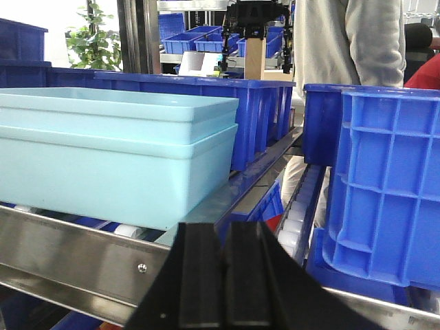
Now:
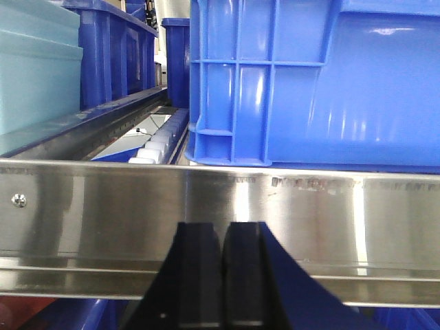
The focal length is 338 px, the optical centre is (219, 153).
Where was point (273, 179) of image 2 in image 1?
[411, 317]
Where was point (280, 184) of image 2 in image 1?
[417, 324]
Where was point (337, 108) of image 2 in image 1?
out of view
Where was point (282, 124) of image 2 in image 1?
[424, 250]
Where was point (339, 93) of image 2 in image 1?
out of view
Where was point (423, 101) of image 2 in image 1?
out of view
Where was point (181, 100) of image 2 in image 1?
[314, 155]
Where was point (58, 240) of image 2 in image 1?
hidden
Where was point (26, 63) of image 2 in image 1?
[203, 157]
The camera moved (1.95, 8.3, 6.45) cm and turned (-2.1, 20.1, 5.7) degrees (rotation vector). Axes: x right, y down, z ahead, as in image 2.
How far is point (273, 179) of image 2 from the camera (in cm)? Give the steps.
Same point in image 1: (411, 317)
Lens distortion: small
Without the rotation = (411, 317) rotated by (2.1, -20.1, -5.7) degrees = (286, 271)
Disparity in y = 271 − 179 = 92 px
Pixels from centre = 271 − 153 = 118 px
Depth = (focal length × move down − pixels from centre × move ahead) ÷ disparity = (338 × 8.3 − 118 × 6.45) ÷ 92 = (2805.4 − 761.1) ÷ 92 = 2044.3 ÷ 92 = 22.2 cm
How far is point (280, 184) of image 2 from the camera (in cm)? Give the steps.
Same point in image 1: (417, 324)
Lens distortion: small
Without the rotation = (417, 324) rotated by (2.1, -20.1, -5.7) degrees = (291, 276)
Disparity in y = 276 − 184 = 92 px
Pixels from centre = 276 − 153 = 123 px
Depth = (focal length × move down − pixels from centre × move ahead) ÷ disparity = (338 × 8.3 − 123 × 6.45) ÷ 92 = (2805.4 − 793.35) ÷ 92 = 2012.05 ÷ 92 = 21.9 cm
